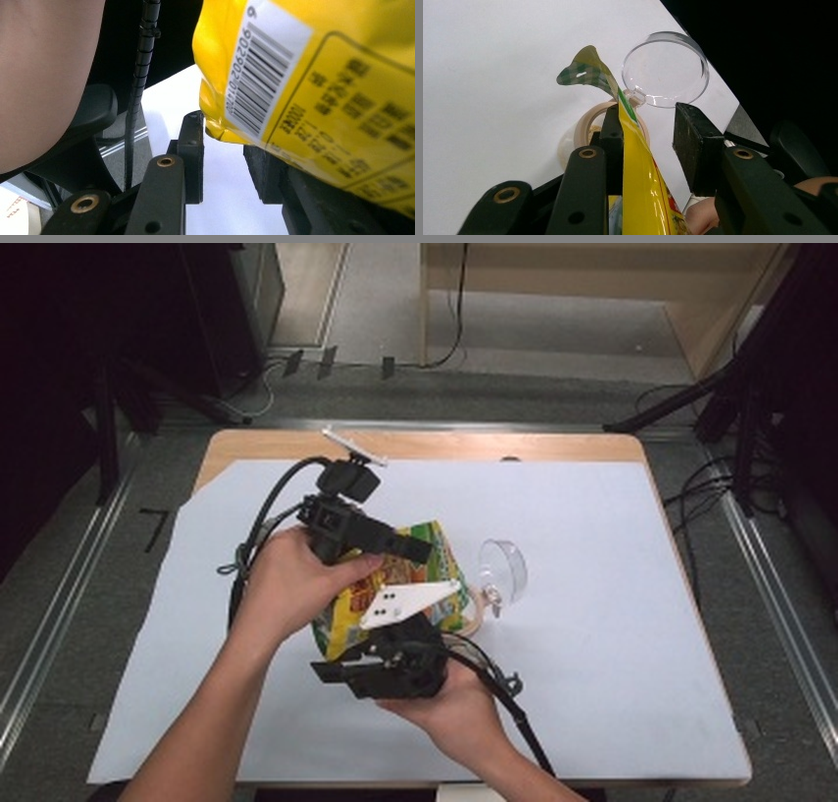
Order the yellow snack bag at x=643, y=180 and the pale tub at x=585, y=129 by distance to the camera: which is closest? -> From the camera's viewpoint, the closer of the yellow snack bag at x=643, y=180 and the pale tub at x=585, y=129 is the yellow snack bag.
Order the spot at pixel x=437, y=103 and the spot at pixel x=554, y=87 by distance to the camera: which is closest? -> From the camera's viewpoint, the closer of the spot at pixel x=437, y=103 and the spot at pixel x=554, y=87 is the spot at pixel x=437, y=103.
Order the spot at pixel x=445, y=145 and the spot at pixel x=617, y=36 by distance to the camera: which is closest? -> From the camera's viewpoint, the closer of the spot at pixel x=445, y=145 and the spot at pixel x=617, y=36 is the spot at pixel x=445, y=145.
